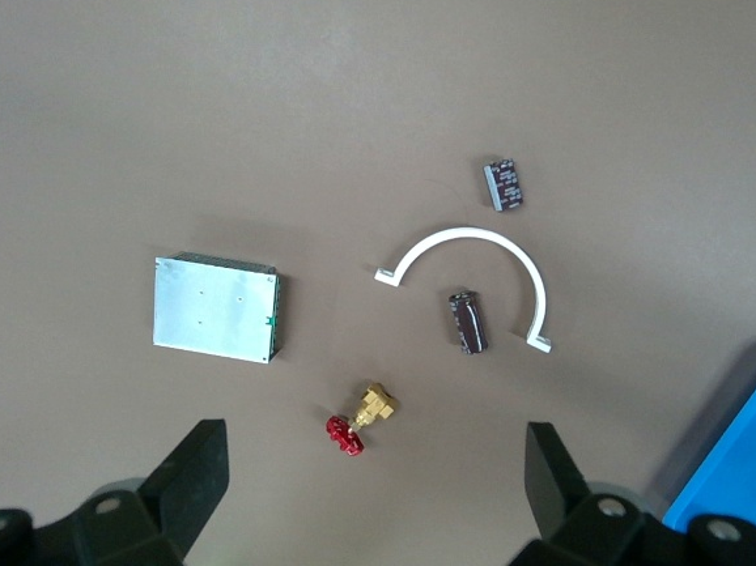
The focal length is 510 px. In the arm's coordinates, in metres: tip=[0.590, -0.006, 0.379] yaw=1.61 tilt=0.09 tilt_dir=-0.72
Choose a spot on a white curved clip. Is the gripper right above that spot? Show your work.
White curved clip: pixel (536, 340)
Spot straight below the gripper: (421, 260)
Offset right in the image ≈ 0.119 m
Offset up in the image ≈ -0.083 m
Image right, in the arm's axes = (cos(yaw), sin(yaw)) = (cos(1.61), sin(1.61)) = (-0.039, 0.999)
Image up, in the arm's axes = (-sin(yaw), cos(yaw)) = (-0.999, -0.039)
Move = offset right × image right + offset up × image up = 0.119 × (-0.039, 0.999) + (-0.083) × (-0.999, -0.039) = (0.078, 0.122) m
Target = tip + move = (0.590, -0.006) + (0.078, 0.122) = (0.668, 0.116) m
Distance to move = √(0.078² + 0.122²) = 0.145 m
Lined up (within 0.02 m)? 0.145 ≥ 0.02, so no
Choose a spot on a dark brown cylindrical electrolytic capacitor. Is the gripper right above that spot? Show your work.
Dark brown cylindrical electrolytic capacitor: pixel (463, 303)
Spot straight below the gripper: (421, 260)
Offset right in the image ≈ 0.043 m
Offset up in the image ≈ -0.043 m
Image right, in the arm's axes = (cos(yaw), sin(yaw)) = (cos(1.61), sin(1.61)) = (-0.039, 0.999)
Image up, in the arm's axes = (-sin(yaw), cos(yaw)) = (-0.999, -0.039)
Move = offset right × image right + offset up × image up = 0.043 × (-0.039, 0.999) + (-0.043) × (-0.999, -0.039) = (0.041, 0.045) m
Target = tip + move = (0.590, -0.006) + (0.041, 0.045) = (0.631, 0.039) m
Distance to move = √(0.041² + 0.045²) = 0.061 m
Lined up (within 0.02 m)? 0.061 ≥ 0.02, so no
